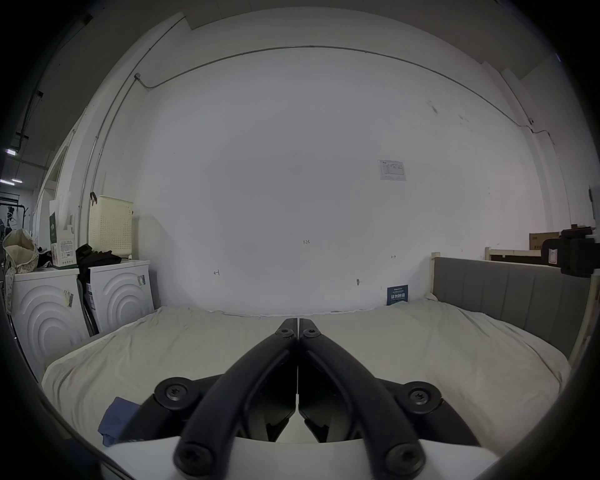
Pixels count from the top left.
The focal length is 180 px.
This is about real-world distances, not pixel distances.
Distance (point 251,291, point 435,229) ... 145.3 cm
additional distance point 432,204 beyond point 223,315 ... 15.3 cm
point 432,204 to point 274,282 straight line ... 133.8 cm
